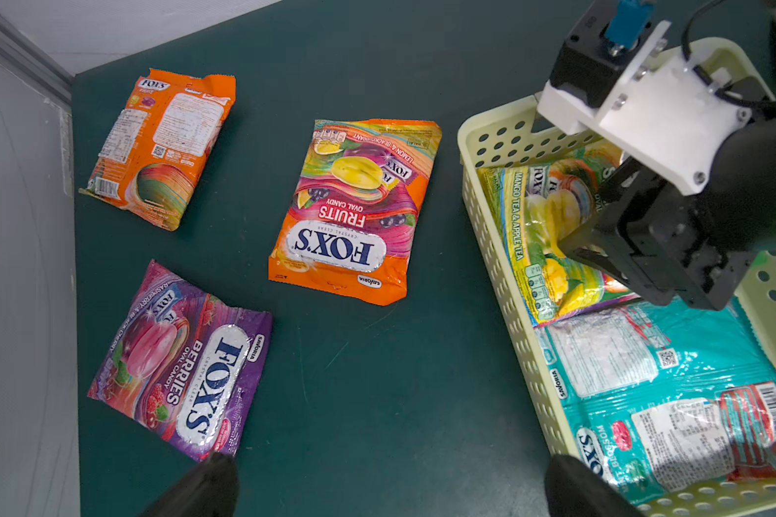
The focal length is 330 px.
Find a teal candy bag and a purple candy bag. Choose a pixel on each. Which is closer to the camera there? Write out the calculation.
Teal candy bag: pixel (680, 411), depth ≈ 25.5 cm
Purple candy bag: pixel (181, 368), depth ≈ 28.5 cm
Compare the depths: 25.5 < 28.5
Closer to the camera: teal candy bag
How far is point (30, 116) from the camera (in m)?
0.401
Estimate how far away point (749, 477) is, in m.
0.237
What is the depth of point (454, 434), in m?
0.279
